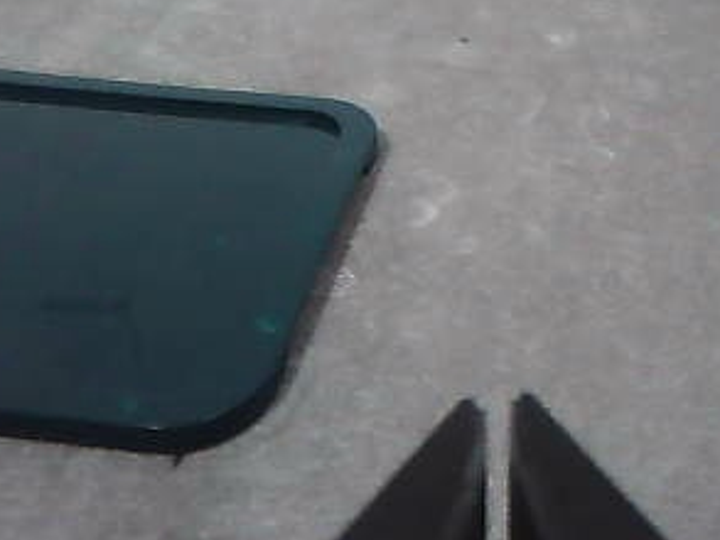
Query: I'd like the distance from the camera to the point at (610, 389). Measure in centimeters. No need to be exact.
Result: 29 centimeters
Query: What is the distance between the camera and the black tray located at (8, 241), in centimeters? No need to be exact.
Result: 35 centimeters
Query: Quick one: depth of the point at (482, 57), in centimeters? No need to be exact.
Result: 44 centimeters
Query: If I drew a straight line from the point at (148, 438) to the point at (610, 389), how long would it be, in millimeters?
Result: 117 millimeters
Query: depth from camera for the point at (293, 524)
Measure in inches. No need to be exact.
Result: 10 inches
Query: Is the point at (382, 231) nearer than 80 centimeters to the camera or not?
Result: Yes
